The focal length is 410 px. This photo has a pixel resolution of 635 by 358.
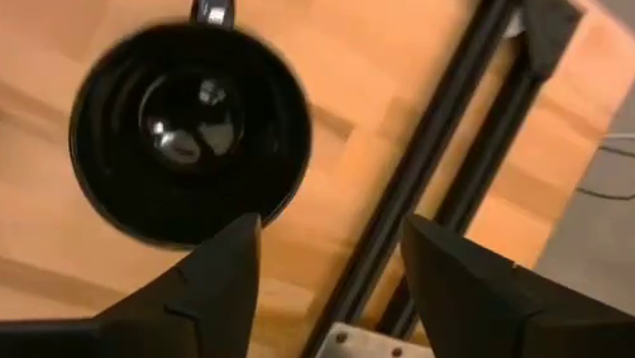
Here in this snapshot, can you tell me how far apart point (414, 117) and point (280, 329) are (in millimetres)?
200

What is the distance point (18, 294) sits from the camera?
0.854ft

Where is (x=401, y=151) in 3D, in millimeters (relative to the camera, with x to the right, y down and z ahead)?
(67, -22, 329)

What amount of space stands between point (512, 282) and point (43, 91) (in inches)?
10.51

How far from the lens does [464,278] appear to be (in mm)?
78

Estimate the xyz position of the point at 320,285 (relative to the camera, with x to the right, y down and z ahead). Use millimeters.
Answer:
(2, 85, 334)

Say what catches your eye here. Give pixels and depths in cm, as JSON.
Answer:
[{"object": "cup", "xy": [191, 134], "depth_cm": 24.1}]

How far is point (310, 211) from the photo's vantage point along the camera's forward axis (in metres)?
0.316

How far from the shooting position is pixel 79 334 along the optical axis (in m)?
0.034

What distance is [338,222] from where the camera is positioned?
0.326 meters

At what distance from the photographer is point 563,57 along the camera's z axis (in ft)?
1.166

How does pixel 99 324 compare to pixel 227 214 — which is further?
pixel 227 214

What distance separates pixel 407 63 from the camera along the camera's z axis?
0.312 meters

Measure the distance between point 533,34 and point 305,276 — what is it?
0.837 feet

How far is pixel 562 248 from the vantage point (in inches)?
50.72

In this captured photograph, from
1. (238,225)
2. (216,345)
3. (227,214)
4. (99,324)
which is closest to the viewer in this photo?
(99,324)

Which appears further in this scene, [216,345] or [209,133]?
[209,133]

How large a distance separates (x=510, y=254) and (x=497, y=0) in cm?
22.6
